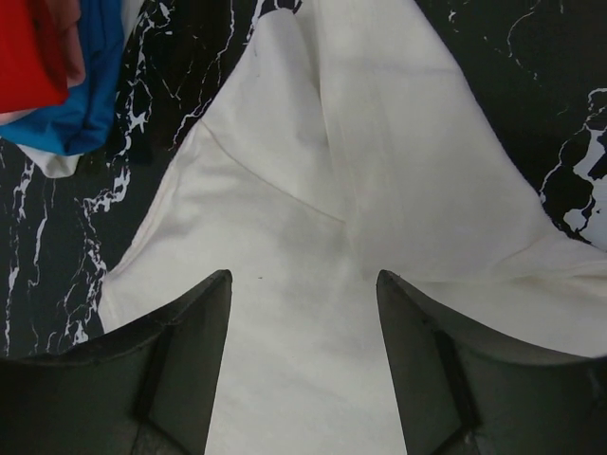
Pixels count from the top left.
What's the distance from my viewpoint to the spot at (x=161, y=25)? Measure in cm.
Depth: 25.1cm.

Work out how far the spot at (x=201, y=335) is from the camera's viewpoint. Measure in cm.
It's about 10.8cm away.

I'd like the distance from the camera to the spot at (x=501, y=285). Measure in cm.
The depth is 15.8cm.

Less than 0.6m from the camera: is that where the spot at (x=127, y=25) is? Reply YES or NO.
YES

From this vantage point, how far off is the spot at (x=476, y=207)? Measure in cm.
Maybe 16.1cm.

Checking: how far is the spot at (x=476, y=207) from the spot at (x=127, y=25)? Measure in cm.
Best guess: 26.4cm.

